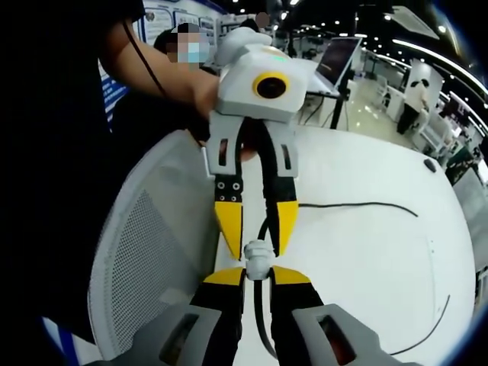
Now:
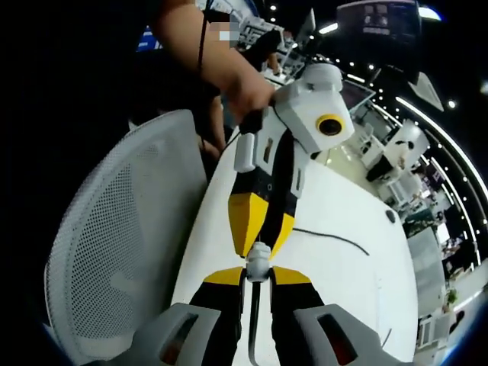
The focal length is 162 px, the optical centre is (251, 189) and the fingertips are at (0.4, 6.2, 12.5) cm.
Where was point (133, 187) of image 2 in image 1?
[154, 208]
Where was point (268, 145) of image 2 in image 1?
[221, 147]
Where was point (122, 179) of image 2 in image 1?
[142, 204]
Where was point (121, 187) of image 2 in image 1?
[143, 210]
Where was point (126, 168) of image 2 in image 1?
[143, 194]
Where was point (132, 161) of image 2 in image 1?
[146, 187]
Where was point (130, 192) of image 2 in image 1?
[153, 213]
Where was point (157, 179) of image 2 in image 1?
[175, 195]
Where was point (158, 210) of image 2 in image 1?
[184, 221]
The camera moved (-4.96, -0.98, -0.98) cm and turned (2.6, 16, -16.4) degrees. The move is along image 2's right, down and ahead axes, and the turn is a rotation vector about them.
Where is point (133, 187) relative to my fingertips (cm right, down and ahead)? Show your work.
Match in image 1: (154, 208)
Lens distortion: too large to triangulate
Depth ≈ 18.5 cm
Right of the camera ≈ -16.8 cm
Down from the camera ≈ -0.4 cm
From the fingertips = (right, down, depth) - fingertips = (-16.8, -0.4, 18.5) - (0.4, 6.2, 12.5) = (-17.2, -6.6, 6.0) cm
Between the fingers? no
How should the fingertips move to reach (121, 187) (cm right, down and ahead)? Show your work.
Match in image 1: (143, 210)
Lens distortion: significant, but it mostly cancels in the depth
Corrected for the turn = (143, 210) rotated by (-2.6, -16, 16.4) degrees = (57, 176)
Shift in x = 57 - 121 = -64 px
Pixels from centre = 57 - 251 = -194 px
Depth = (focal length · move right - pixels from centre · move ahead) / shift = (162 · (-4.96) - (-194) · (-0.98)) / (-64) = (-803.52 - 190.12) / (-64) = -993.64 / (-64) = 15.5 cm
Right of the camera ≈ -16.3 cm
Down from the camera ≈ -0.3 cm
From the fingertips = (right, down, depth) - fingertips = (-16.3, -0.3, 15.5) - (0.4, 6.2, 12.5) = (-16.7, -6.5, 3.0) cm
Between the fingers? no
